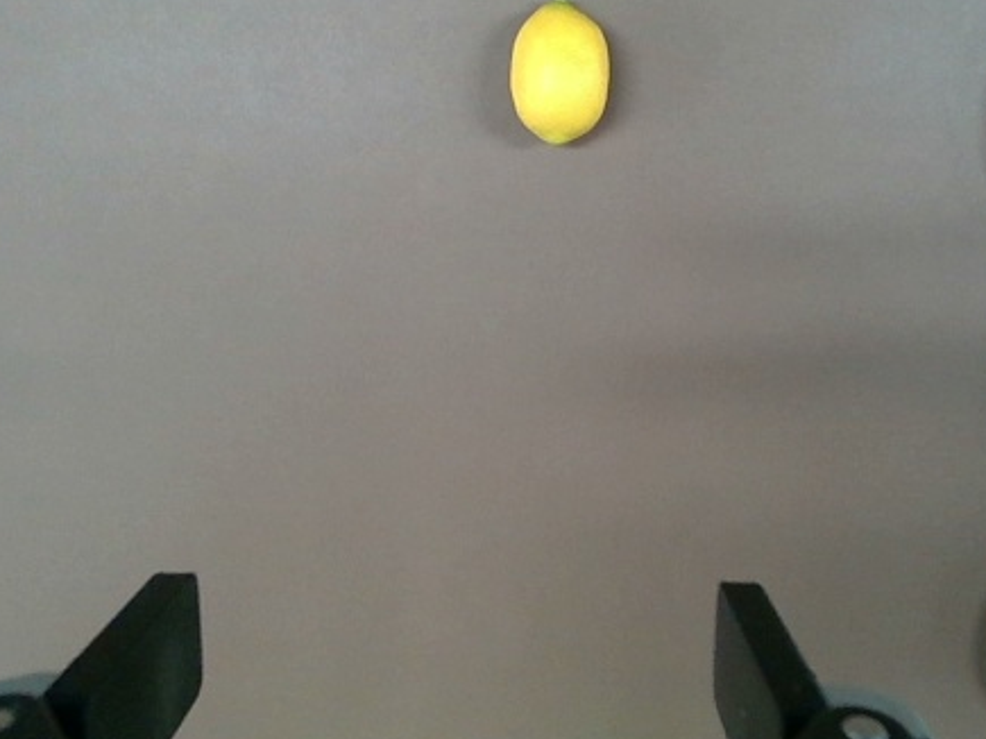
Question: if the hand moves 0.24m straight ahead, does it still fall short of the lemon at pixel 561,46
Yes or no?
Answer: Yes

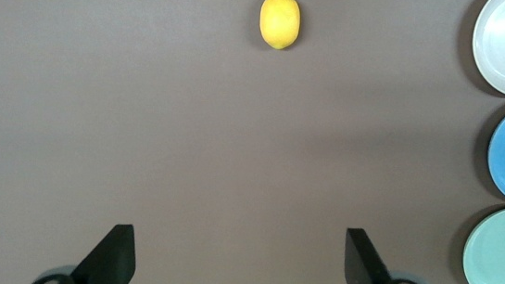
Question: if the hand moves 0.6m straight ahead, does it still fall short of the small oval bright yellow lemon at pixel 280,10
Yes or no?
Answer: No

